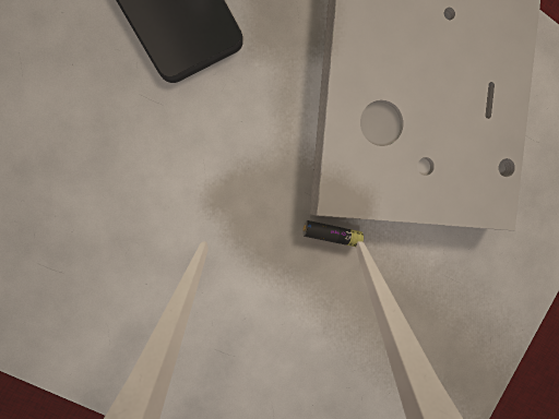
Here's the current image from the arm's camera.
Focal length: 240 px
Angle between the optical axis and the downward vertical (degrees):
7
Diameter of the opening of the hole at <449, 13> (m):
0.010
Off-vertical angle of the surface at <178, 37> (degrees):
90
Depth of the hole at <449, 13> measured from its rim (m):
0.005
